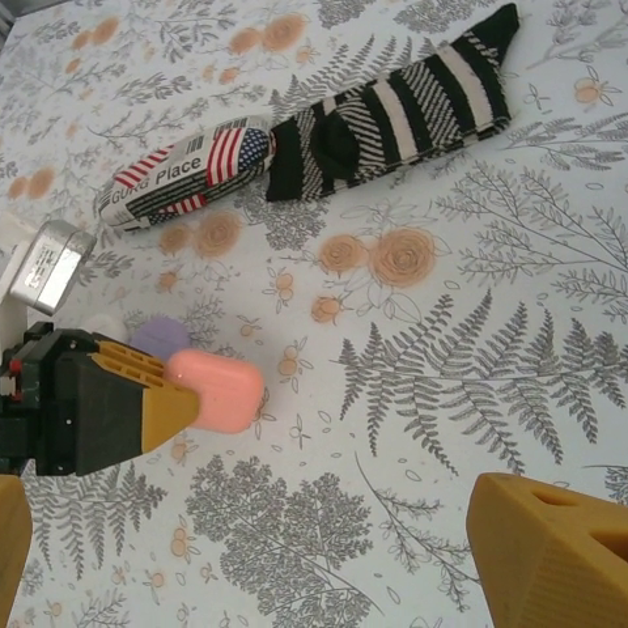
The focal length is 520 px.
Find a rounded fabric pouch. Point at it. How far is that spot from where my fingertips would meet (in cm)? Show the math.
Where the fingertips would meet: at (249, 500), depth ≈ 9.4 cm
Rounded fabric pouch: at (186, 172), depth ≈ 39.2 cm
Ahead = object depth − fingertip depth = 39.2 − 9.4 = 29.8 cm
Right of the fingertips ≈ -4.6 cm
Down from the fingertips ≈ -14.1 cm
Straight-line distance = √(ahead² + right² + down²) = √(29.8² + (-4.6)² + (-14.1)²) = 33.3 cm
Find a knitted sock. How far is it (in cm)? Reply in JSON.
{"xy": [402, 110], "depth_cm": 33.6}
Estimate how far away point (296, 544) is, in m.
0.290
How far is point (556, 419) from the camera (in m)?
0.250
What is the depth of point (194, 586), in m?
0.311
